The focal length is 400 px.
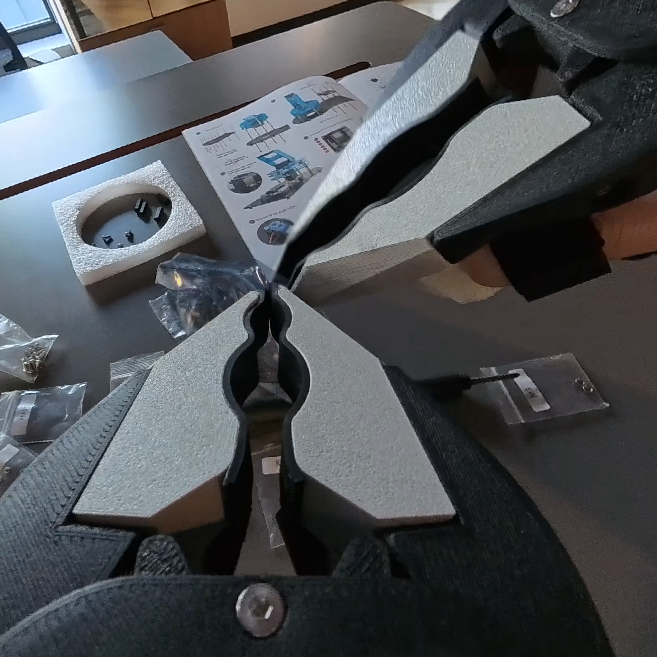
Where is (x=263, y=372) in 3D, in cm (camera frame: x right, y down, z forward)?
(-2.9, 1.9, 16.7)

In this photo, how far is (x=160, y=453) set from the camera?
0.233ft

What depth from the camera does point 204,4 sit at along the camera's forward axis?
2428 millimetres

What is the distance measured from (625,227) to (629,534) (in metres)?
0.185

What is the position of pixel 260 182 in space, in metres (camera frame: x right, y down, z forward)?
(-0.072, -0.145, 0.398)

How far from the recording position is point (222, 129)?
0.453 metres

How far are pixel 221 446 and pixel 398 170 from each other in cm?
11.2

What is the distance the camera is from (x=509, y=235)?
0.407 feet

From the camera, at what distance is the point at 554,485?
244 millimetres

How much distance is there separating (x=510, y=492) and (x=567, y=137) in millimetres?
80

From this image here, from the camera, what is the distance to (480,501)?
0.232 ft

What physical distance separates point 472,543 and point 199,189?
40.2cm

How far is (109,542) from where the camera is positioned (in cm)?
5.7

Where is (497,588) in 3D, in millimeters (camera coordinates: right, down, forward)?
(22, 36, 59)

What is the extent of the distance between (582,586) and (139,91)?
2.111 feet

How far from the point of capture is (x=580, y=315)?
0.313 m

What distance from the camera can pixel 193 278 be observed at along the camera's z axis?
148 millimetres
